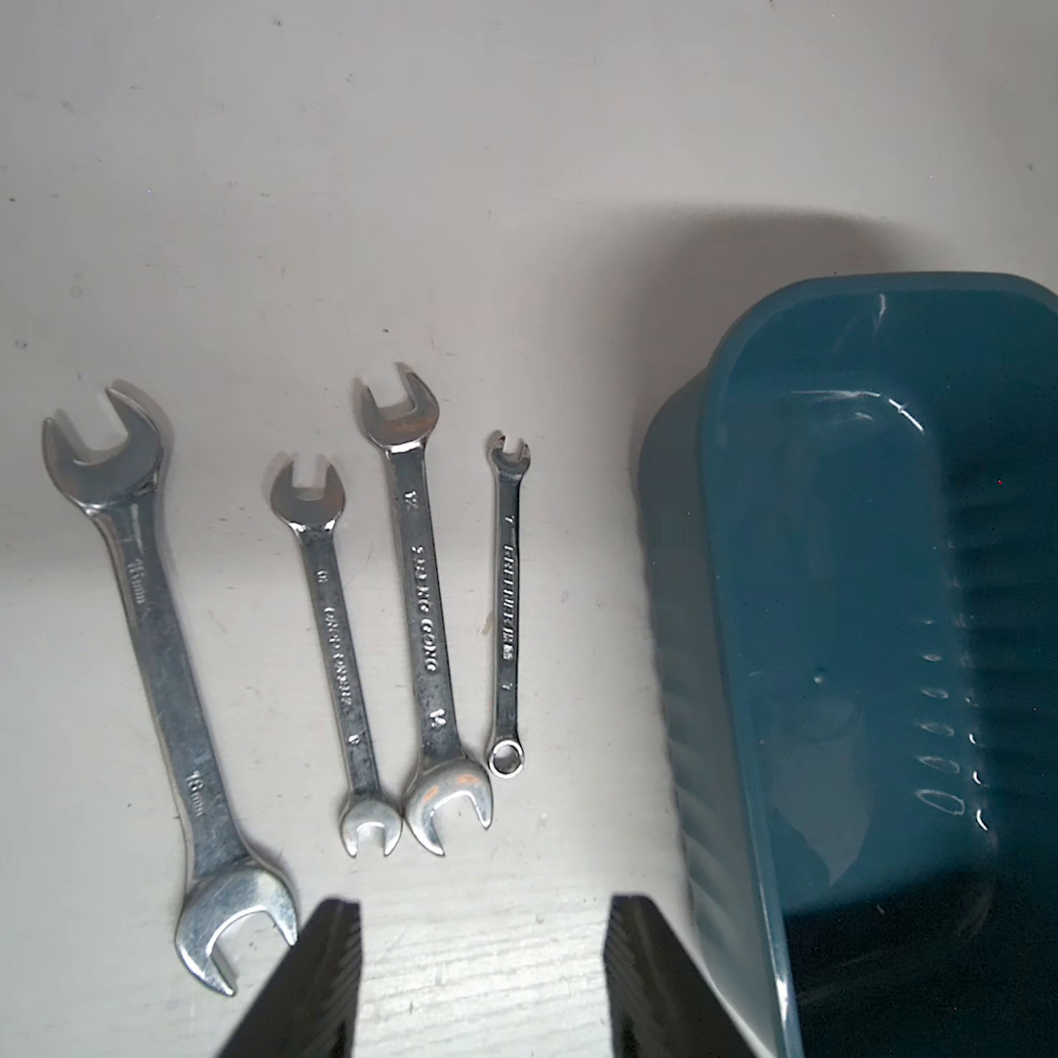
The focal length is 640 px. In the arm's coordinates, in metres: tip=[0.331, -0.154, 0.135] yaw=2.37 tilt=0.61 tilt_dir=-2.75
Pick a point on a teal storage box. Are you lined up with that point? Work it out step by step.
Teal storage box: at (919, 644)
Going straight down, the gripper lands at: (392, 756)
Error right in the image ≈ 0.215 m
Error up in the image ≈ 0.032 m
Image right, in the arm's axes = (cos(yaw), sin(yaw)) = (cos(2.37), sin(2.37)) = (-0.717, 0.697)
Image up, in the arm's axes = (-sin(yaw), cos(yaw)) = (-0.697, -0.717)
Move = error right × image right + error up × image up = 0.215 × (-0.717, 0.697) + 0.032 × (-0.697, -0.717) = (-0.176, 0.127) m
New position = tip + move = (0.331, -0.154) + (-0.176, 0.127) = (0.155, -0.027) m
Distance to move = √((-0.176)² + 0.127²) = 0.217 m
Lined up (within 0.02 m)? 0.217 ≥ 0.02, so no
